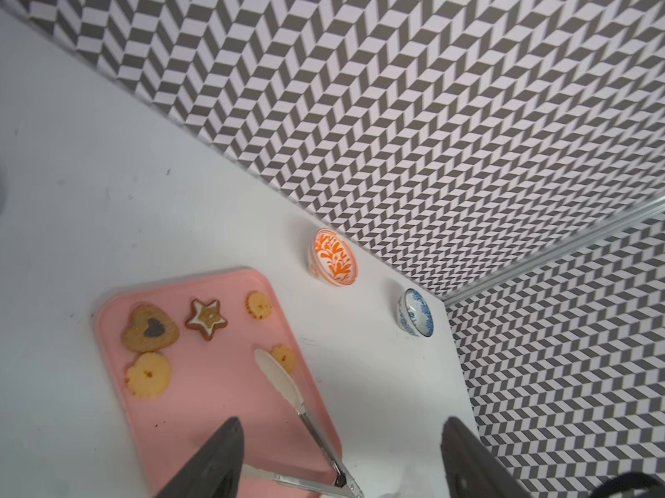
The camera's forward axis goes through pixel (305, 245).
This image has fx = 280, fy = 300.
**Please determine the vector pointing from the gripper's fingertips to the star, with components in mm along the camera axes (x right, y down, z forward).**
(-153, 22, 272)

**Please state where the heart is relative to the camera as three numbers (x, y, z) in mm, using axes x right, y down, z forward.**
(-196, 78, 313)

